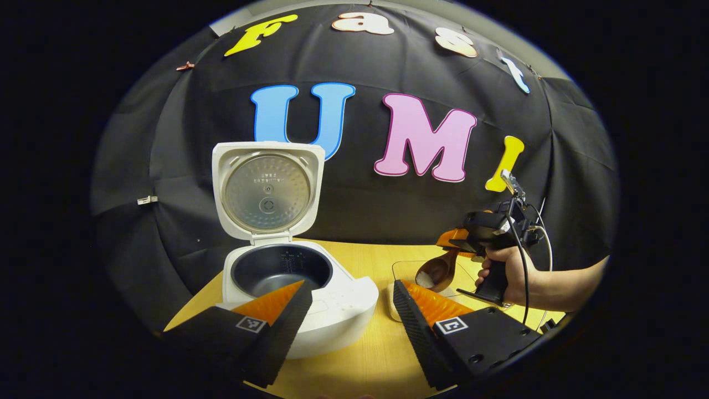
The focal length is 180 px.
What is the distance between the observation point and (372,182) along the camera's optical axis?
0.575m

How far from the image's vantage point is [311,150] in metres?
0.351

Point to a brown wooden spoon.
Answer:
(437, 270)

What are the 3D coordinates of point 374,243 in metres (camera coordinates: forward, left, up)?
(0.695, -0.083, -0.177)

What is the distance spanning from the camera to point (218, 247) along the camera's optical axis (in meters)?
0.580

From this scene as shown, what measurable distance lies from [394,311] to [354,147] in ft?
1.705

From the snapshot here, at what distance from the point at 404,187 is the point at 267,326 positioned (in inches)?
23.01

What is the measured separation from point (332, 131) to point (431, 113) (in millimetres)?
327

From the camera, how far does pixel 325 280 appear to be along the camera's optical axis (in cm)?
34.5

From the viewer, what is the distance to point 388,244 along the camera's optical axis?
2.321ft

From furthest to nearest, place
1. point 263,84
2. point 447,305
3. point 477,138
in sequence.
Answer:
point 477,138 → point 263,84 → point 447,305

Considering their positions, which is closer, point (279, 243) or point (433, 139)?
point (279, 243)

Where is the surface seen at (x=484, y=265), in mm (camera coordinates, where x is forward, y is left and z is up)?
(214, -213, -112)

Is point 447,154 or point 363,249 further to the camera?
point 363,249

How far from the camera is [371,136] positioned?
50.4 centimetres

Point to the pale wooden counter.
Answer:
(368, 354)

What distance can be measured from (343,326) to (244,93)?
2.390 ft

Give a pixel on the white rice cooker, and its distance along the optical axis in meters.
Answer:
(337,305), 0.185 meters

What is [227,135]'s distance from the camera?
45.6 cm

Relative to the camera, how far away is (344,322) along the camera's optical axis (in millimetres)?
164
